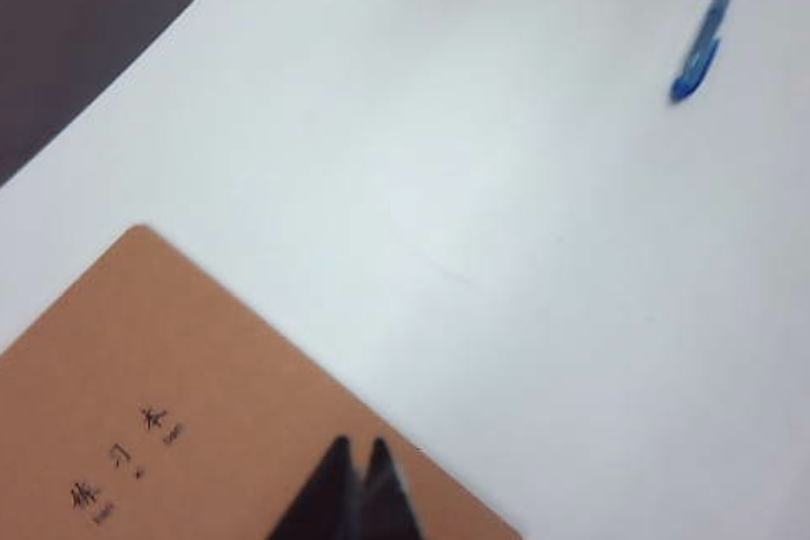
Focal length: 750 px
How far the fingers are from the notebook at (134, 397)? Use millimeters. The gap is 313 mm.
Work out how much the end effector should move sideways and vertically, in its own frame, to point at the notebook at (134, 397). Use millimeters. It's 136 mm left and 198 mm down in the gripper's frame.
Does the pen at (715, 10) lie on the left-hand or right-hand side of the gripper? For the pen at (715, 10), it's right.
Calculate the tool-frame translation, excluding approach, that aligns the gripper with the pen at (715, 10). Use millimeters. To line the gripper up with the pen at (715, 10) in its own frame, it should move 179 mm right and 62 mm down.
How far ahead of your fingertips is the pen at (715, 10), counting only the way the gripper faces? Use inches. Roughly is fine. 15 in from the fingertips.
